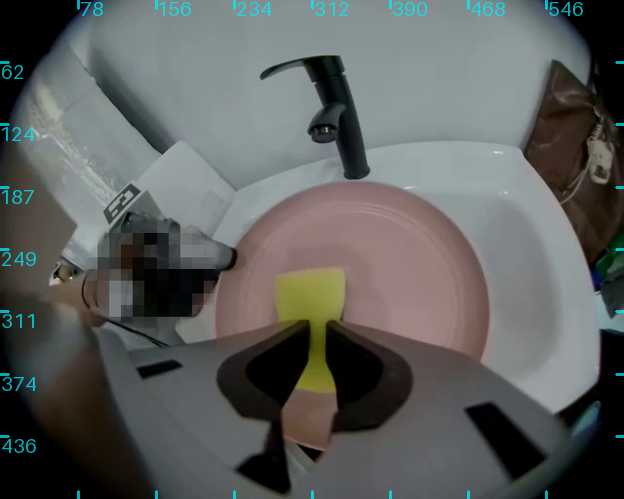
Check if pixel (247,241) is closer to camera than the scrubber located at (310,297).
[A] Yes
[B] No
B
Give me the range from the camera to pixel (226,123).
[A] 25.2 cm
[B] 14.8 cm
A
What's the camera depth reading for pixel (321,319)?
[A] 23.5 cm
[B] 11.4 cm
B
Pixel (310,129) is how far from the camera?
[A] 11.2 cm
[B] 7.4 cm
A
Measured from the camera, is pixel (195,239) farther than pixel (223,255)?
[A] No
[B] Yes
A
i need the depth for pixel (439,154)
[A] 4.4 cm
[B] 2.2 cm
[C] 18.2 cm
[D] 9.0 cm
C
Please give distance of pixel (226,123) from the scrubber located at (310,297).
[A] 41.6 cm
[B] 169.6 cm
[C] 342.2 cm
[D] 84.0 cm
A
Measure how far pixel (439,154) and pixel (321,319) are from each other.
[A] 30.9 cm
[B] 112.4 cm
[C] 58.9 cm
A
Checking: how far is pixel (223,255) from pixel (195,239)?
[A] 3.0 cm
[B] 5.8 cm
A
